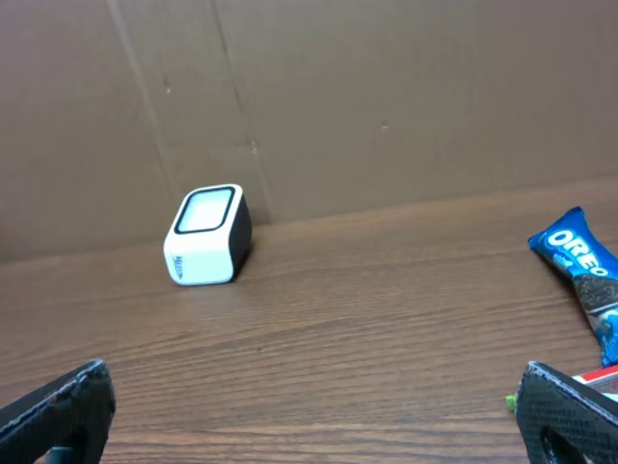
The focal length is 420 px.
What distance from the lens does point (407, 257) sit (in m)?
0.493

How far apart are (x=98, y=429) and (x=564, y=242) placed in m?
0.409

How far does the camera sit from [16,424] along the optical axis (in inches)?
2.62

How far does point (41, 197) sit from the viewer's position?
71.9cm

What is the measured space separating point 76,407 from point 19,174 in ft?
2.544

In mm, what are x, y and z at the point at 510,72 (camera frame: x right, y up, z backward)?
(270, 213, -552)

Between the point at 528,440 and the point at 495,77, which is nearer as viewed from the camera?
the point at 528,440

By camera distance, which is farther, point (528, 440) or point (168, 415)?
point (168, 415)

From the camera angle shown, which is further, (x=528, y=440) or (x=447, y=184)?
(x=447, y=184)

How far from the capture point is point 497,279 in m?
0.421

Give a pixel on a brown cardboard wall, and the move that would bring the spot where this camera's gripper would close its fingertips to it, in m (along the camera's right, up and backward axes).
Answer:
(420, 102), offset (0.156, 0.216, -0.489)

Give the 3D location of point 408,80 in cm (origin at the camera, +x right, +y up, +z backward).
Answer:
(13.8, 20.9, -57.3)

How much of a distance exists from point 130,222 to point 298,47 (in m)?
0.403

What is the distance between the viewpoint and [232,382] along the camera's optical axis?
0.370 metres

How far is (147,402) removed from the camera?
1.206 ft

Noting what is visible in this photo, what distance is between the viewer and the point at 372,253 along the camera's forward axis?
520mm

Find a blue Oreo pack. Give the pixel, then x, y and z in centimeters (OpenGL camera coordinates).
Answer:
(600, 294), at (22.5, -4.8, -31.8)

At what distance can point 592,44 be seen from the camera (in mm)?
523

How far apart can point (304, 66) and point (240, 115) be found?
0.119 metres
